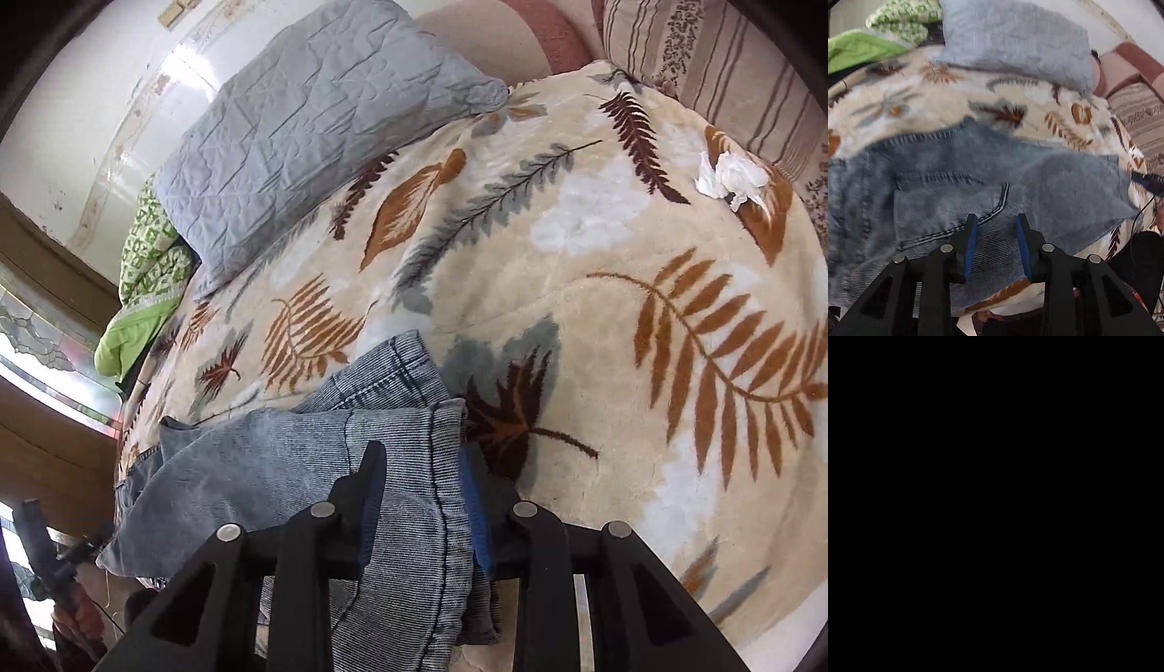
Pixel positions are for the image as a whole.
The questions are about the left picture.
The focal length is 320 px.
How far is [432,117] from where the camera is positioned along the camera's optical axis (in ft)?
1.134

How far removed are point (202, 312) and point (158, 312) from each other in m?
0.206

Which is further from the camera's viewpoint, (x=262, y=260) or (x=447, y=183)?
(x=262, y=260)

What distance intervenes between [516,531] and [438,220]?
9.77 inches

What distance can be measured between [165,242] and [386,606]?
0.843 metres

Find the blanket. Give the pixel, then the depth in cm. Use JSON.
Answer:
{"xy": [621, 259], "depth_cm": 16.9}

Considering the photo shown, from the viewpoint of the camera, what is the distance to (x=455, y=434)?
0.476ft

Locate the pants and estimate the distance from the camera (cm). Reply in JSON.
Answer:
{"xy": [404, 496], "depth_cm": 14.6}

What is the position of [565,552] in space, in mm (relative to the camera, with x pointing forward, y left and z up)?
(61, -35, -45)

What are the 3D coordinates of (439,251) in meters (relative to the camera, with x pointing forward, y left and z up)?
(0.241, -0.016, 0.090)

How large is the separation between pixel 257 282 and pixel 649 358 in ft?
1.590

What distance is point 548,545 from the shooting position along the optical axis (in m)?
0.064

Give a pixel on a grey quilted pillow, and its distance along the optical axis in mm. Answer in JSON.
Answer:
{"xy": [311, 124], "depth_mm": 342}

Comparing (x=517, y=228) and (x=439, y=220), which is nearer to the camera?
(x=517, y=228)

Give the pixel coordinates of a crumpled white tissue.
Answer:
(730, 176)

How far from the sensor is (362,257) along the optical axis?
312mm

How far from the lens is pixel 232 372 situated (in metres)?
0.347

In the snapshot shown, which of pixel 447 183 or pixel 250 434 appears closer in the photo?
pixel 250 434

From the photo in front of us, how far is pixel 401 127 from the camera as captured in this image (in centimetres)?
35.2

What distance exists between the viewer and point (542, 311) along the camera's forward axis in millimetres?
186

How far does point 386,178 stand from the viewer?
0.361m
